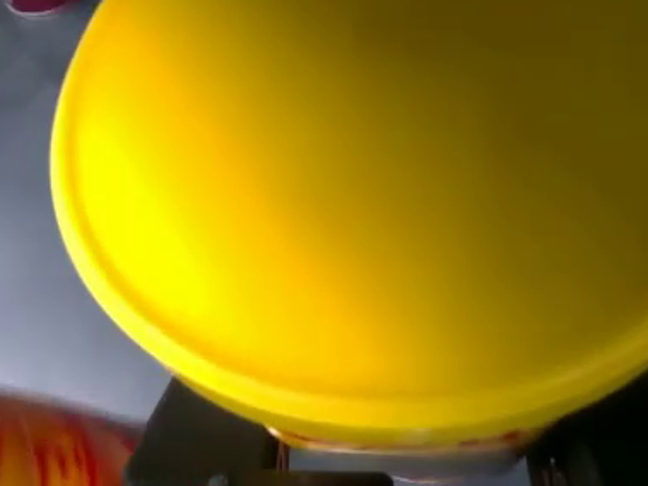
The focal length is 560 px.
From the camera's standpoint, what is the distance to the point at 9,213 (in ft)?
1.120

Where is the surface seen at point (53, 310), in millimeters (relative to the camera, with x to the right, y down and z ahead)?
(-147, 37, 311)

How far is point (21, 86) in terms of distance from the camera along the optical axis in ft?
1.265

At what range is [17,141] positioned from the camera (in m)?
0.366

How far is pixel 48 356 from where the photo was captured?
0.300m

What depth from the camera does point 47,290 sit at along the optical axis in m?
0.317

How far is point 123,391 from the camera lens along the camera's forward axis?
0.947 feet

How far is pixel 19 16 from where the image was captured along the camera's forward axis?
0.414m

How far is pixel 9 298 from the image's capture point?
0.317m

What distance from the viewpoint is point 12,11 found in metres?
0.405
